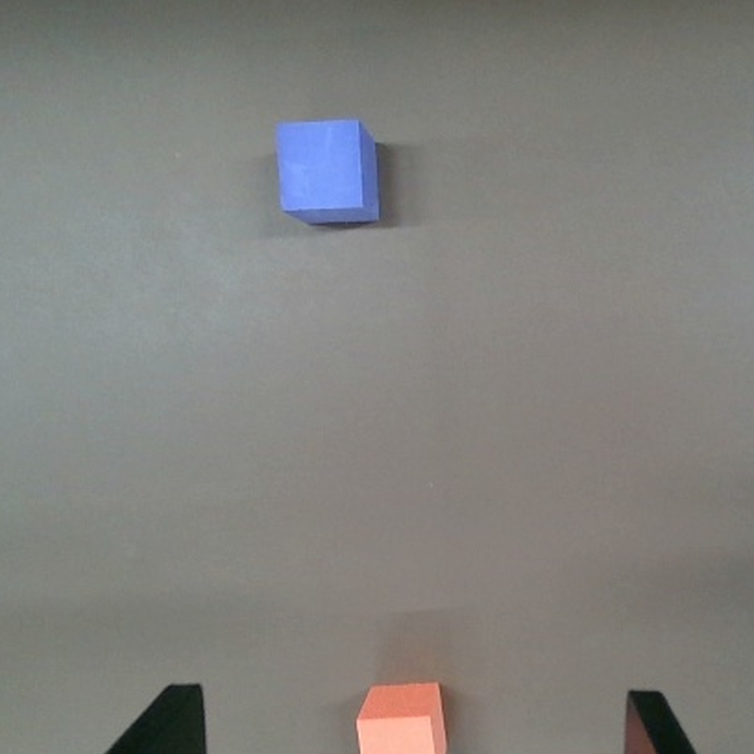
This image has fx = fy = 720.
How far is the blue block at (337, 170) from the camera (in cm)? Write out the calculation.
Actual size ≈ 7.1 cm
Endpoints: (279, 175), (376, 168)
Size in the image = √((376 − 279)² + (175 − 168)²) = 97 px
Distance from the camera = focal length × actual size / size in the image = 720 × 7.1 / 97 = 52.7 cm
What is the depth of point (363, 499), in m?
0.601
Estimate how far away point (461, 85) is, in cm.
54.6
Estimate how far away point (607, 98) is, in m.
0.541
